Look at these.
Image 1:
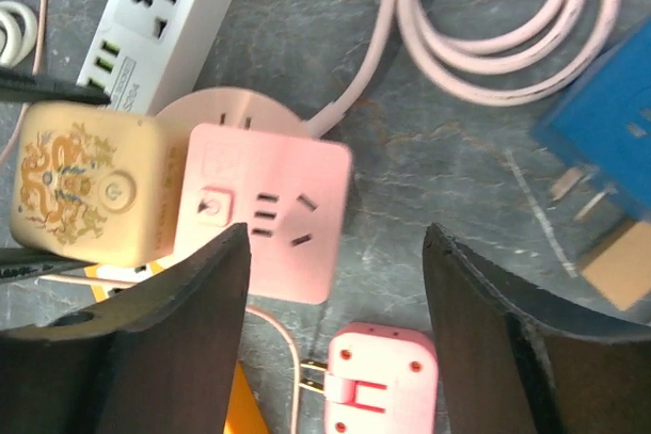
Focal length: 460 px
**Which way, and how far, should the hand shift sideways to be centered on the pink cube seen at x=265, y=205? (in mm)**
It's 26 mm to the left.

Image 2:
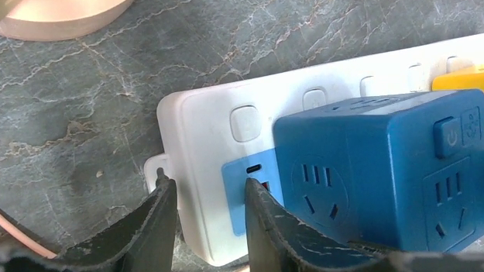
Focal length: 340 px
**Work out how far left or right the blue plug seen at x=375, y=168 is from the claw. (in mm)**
55 mm to the right, roughly.

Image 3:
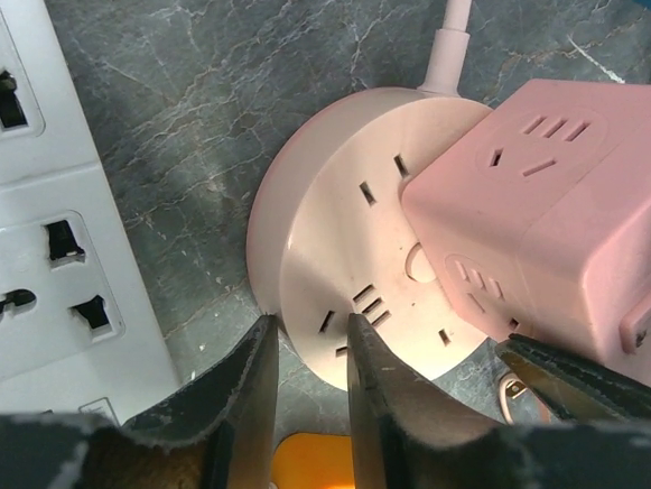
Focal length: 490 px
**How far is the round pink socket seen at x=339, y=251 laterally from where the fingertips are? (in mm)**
8 mm to the right, more or less.

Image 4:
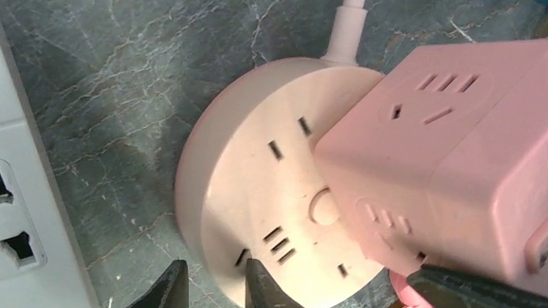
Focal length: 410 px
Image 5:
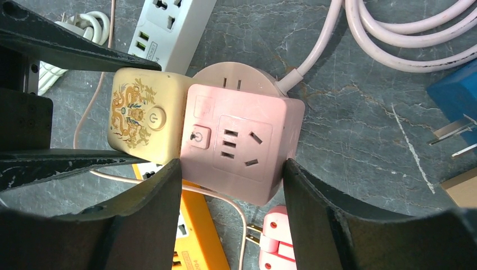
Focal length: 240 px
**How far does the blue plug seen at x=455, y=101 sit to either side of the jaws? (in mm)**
Around 121 mm to the right.

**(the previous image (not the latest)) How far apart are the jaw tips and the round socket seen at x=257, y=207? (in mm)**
About 28 mm.

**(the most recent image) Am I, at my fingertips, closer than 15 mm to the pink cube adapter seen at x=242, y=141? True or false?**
false

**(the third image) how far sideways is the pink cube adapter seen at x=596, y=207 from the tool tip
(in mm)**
Approximately 59 mm to the right.

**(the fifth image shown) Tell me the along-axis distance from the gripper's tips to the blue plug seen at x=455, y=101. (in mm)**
16 mm along the approach axis.

